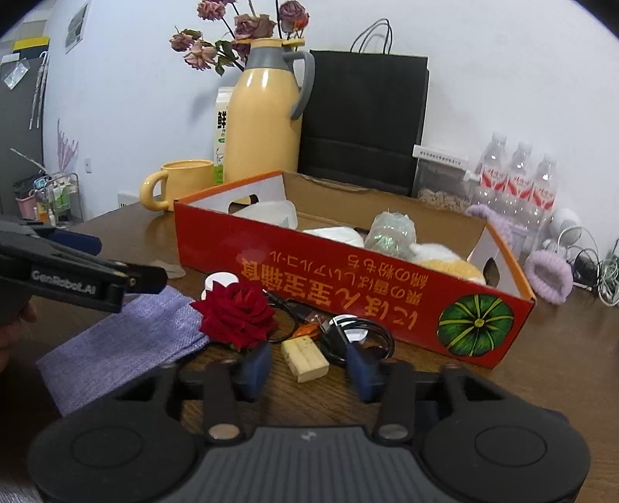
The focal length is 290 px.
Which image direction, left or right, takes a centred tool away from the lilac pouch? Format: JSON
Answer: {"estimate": "right"}
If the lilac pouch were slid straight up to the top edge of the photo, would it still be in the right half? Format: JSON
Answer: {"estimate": "no"}
